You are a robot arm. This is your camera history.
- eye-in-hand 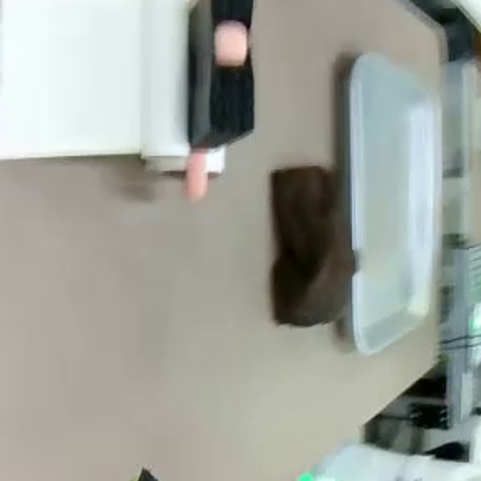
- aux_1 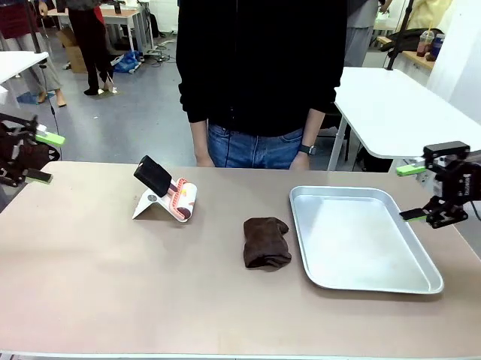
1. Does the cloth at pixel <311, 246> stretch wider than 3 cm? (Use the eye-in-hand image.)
yes
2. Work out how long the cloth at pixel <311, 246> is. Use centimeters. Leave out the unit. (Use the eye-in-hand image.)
15.8
